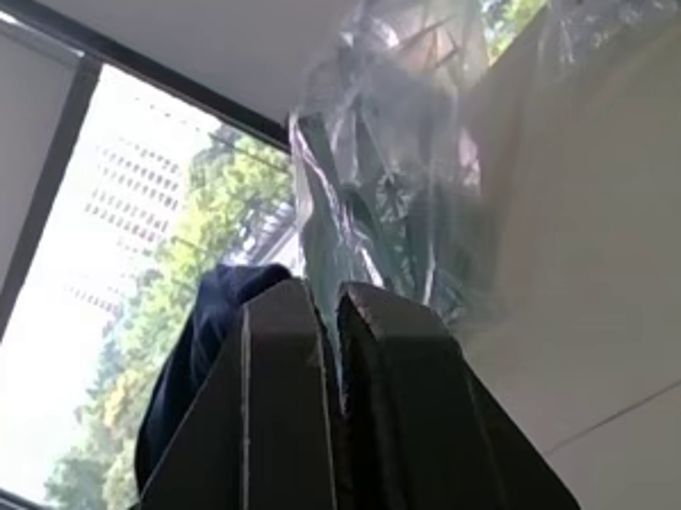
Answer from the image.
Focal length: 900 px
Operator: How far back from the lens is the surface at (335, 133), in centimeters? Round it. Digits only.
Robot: 49
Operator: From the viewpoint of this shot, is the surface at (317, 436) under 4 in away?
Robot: Yep
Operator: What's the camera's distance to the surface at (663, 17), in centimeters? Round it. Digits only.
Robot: 44
